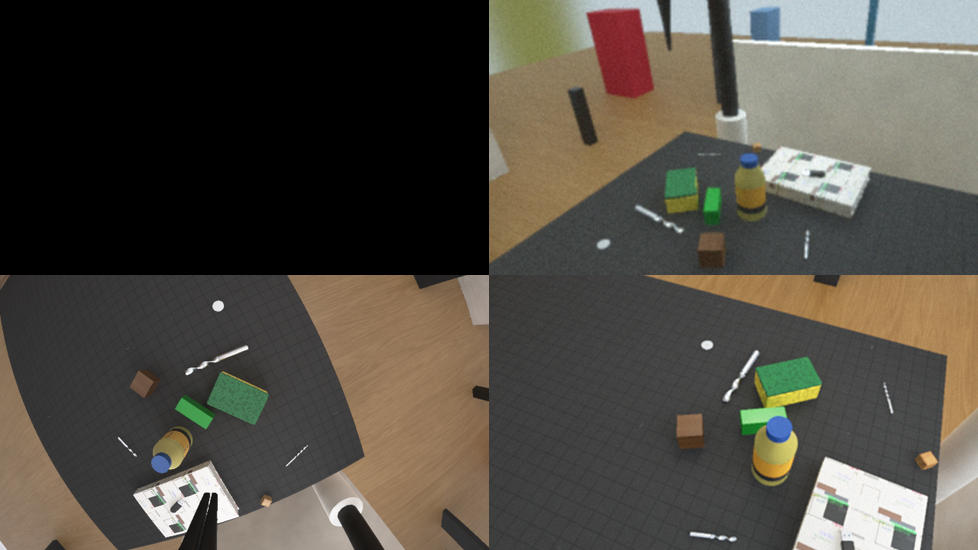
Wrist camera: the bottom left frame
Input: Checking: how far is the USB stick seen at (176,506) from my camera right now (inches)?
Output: I'd estimate 16.7 in.
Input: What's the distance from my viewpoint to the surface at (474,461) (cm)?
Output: Its depth is about 116.3 cm.
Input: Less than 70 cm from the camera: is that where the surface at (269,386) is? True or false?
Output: True.
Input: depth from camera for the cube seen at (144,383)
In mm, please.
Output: It's 367 mm away.
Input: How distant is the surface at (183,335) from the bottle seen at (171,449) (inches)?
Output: It comes to 8.2 in.
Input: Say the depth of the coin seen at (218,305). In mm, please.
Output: About 370 mm from the camera.
